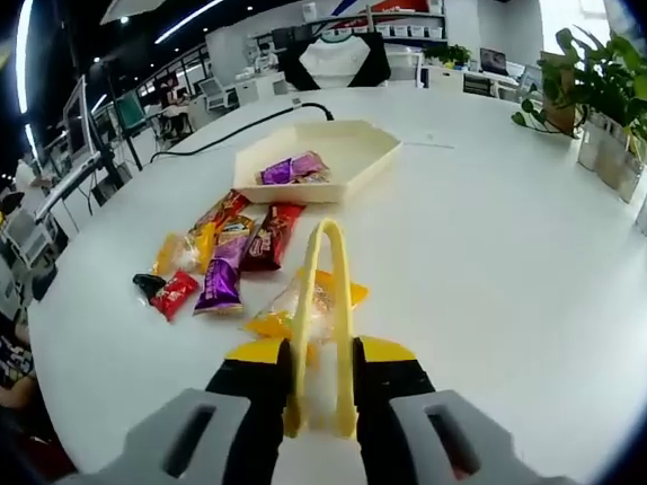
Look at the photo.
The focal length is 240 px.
| greater camera distance (the spot at (196, 338), the spot at (304, 29)) | The spot at (304, 29) |
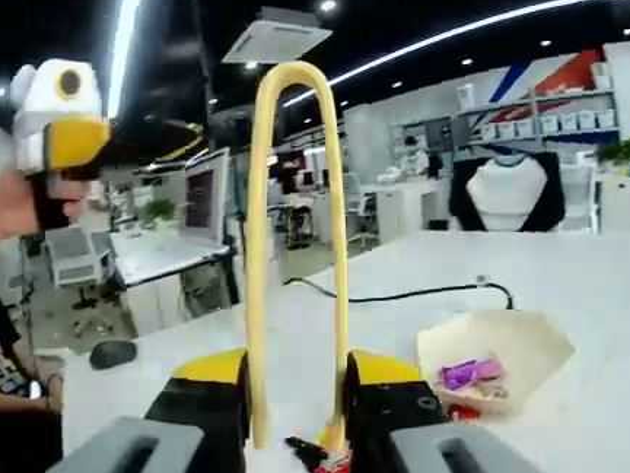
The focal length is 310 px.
| greater camera distance (the spot at (156, 275), the spot at (432, 54)) | The spot at (432, 54) |
